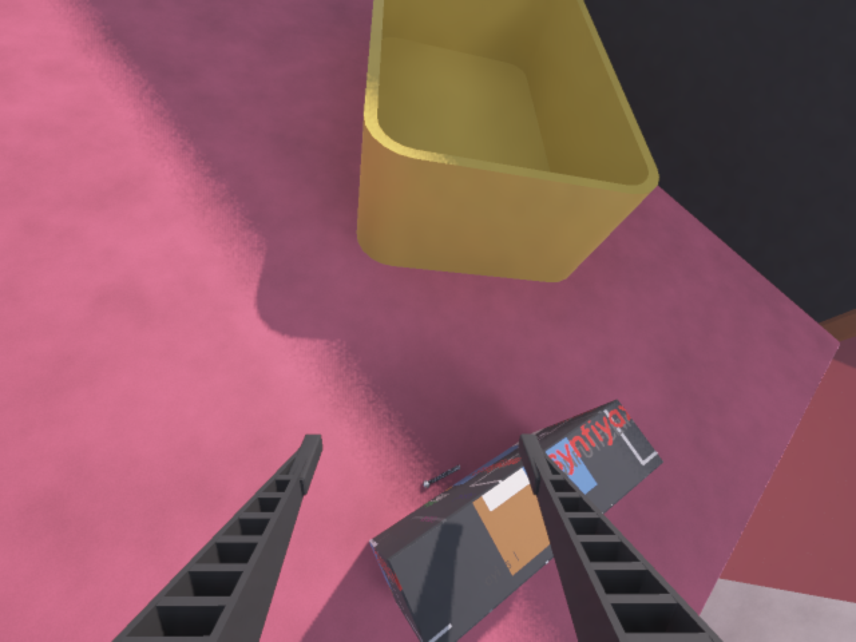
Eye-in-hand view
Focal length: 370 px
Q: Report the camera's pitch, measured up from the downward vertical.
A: 30°.
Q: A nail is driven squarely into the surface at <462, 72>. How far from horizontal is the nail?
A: 90°.
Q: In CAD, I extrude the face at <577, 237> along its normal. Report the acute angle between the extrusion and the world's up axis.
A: 90°.
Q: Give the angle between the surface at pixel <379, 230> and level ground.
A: 90°.
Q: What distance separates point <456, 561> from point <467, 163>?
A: 19.4 cm.
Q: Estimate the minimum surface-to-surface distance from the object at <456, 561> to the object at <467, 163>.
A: 12.9 cm.
